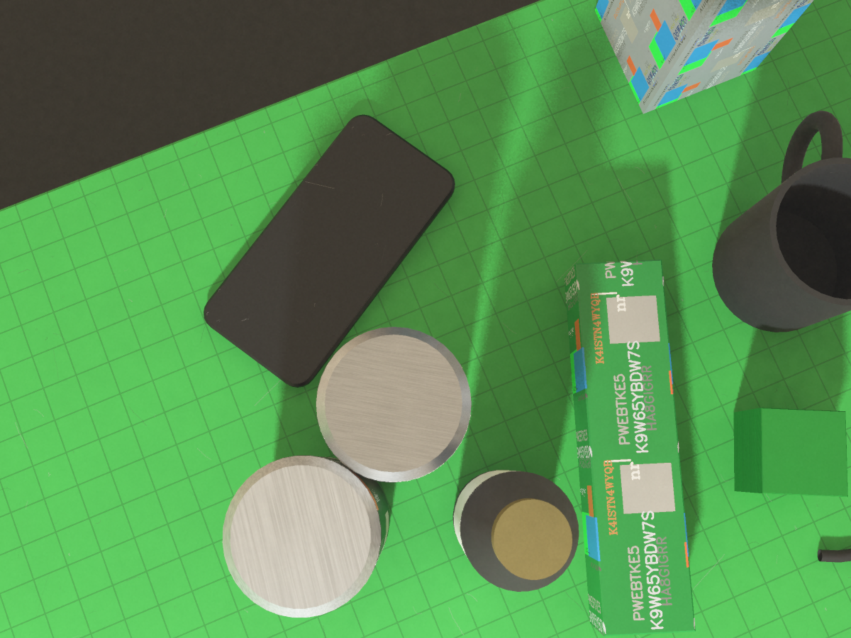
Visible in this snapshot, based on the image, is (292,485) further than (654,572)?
No

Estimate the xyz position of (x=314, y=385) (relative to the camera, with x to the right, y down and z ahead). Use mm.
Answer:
(-61, 37, 516)

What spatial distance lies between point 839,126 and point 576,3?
0.566 ft

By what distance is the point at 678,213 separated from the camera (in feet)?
1.747

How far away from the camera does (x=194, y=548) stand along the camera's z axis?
502 mm

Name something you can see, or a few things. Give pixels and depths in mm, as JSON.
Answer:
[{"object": "box", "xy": [628, 449], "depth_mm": 472}, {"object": "bottle", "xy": [516, 529], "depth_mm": 356}]

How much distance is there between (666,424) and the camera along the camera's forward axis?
474 millimetres

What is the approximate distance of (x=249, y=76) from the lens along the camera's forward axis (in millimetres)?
1527

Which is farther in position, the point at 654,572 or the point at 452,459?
the point at 452,459

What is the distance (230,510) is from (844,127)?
1.334 ft

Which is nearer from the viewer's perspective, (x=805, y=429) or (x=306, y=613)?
(x=306, y=613)

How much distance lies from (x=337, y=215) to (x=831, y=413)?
28.1 centimetres

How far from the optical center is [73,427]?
1.678 ft

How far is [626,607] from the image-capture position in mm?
460

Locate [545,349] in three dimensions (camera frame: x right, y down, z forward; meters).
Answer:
(0.067, 0.017, 0.520)

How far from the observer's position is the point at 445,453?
15.40 inches

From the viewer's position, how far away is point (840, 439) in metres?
0.470

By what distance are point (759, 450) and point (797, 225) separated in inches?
5.45
